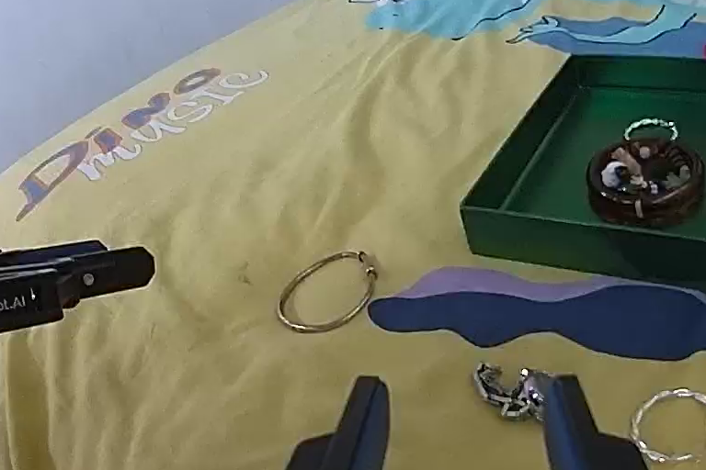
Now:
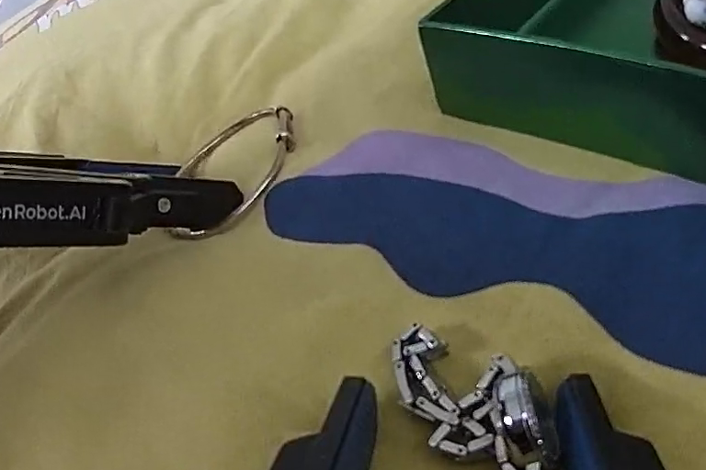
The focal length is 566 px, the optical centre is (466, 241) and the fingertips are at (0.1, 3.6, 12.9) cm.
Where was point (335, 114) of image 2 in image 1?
[401, 255]
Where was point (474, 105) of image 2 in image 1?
[492, 248]
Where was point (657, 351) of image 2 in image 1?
[603, 348]
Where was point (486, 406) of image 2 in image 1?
[523, 391]
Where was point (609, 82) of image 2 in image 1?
[564, 231]
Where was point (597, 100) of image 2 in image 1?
[559, 241]
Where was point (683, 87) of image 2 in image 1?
[604, 232]
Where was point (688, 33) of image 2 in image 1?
[605, 192]
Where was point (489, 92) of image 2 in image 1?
[499, 241]
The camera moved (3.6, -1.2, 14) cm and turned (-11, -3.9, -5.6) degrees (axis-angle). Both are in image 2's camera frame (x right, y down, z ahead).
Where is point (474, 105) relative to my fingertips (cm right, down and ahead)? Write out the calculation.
Same point in image 1: (492, 248)
Lens distortion: small
With the camera's turn undone = (492, 248) rotated by (11, 3.9, 5.6) degrees = (536, 143)
Disparity in x = 536 - 474 = 62 px
Pixels from centre = 536 - 466 = 70 px
Depth = (focal length × move right - pixels from centre × move ahead) / disparity = (566 × 3.6 - 70 × 14) / 62 = (2037.6 - 980) / 62 = 1057.6 / 62 = 17.1 cm
Right of the camera = (x - centre x) × depth / focal length = (474 - 466) × 17.1 / 566 = 0.2 cm
Down from the camera = (y - centre y) × depth / focal length = (105 - 241) × 17.1 / 566 = -4.1 cm
Offset = (right, down, depth) - fingertips = (0.2, -4.1, 17.1) - (0.1, 3.6, 12.9) = (0.1, -7.7, 4.2) cm
Would the fingertips close on that exact spot? no
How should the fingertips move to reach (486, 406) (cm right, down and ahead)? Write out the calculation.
Same point in image 1: (523, 391)
Lens distortion: small
With the camera's turn undone = (523, 391) rotated by (11, 3.9, 5.6) degrees = (550, 286)
Disparity in y = 286 - 406 = -120 px
Pixels from centre = 286 - 241 = 45 px
Depth = (focal length × move down - pixels from centre × move ahead) / disparity = (566 × (-1.2) - 45 × 14) / (-120) = (-679.2 - 630) / (-120) = -1309.2 / (-120) = 10.9 cm
Right of the camera = (x - centre x) × depth / focal length = (486 - 466) × 10.9 / 566 = 0.4 cm
Down from the camera = (y - centre y) × depth / focal length = (406 - 241) × 10.9 / 566 = 3.2 cm
Offset = (right, down, depth) - fingertips = (0.4, 3.2, 10.9) - (0.1, 3.6, 12.9) = (0.3, -0.4, -2.0) cm
Would the fingertips close on that exact spot? yes
